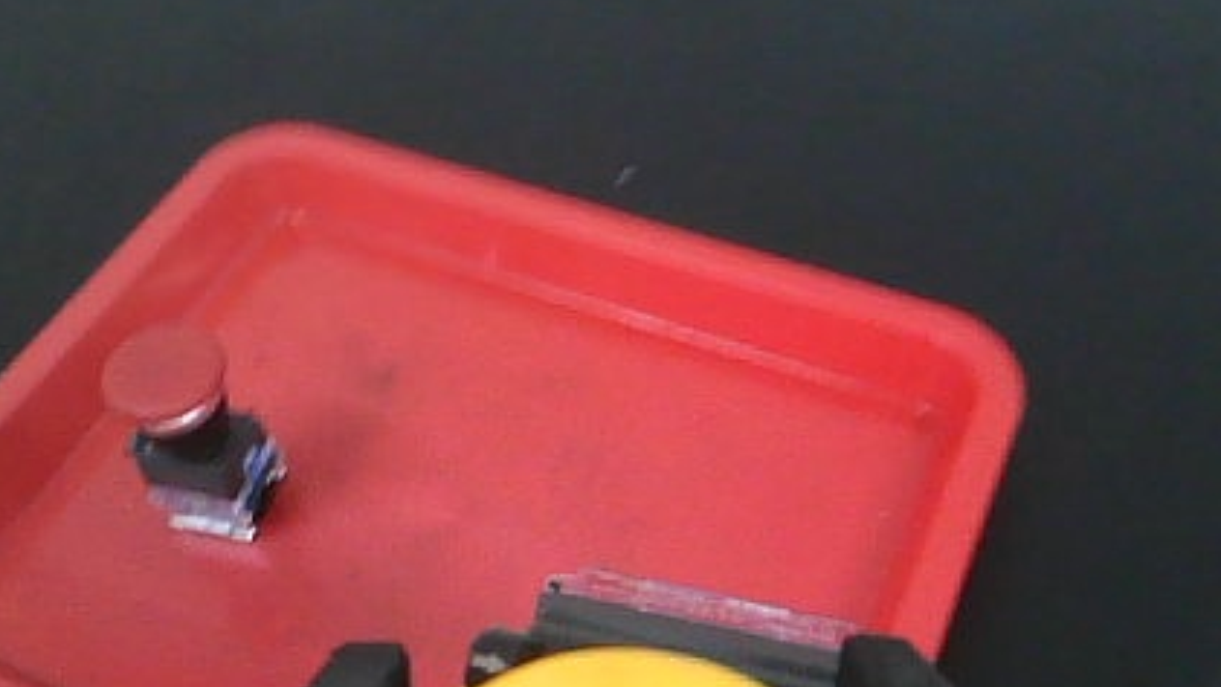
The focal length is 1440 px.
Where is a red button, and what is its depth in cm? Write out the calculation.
Pixel: (163, 378)
Opposite edges: (102, 381), (221, 381)
Size in pixels = 221 - 102 = 119 px
Real size: about 3.7 cm
Depth = focal length * real size / size in pixels = 1440 * 3.7 / 119 = 44.8 cm
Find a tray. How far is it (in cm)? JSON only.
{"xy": [517, 384], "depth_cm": 53.5}
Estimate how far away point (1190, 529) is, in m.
0.483
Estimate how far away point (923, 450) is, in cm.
50.3
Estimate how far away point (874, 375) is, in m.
0.519
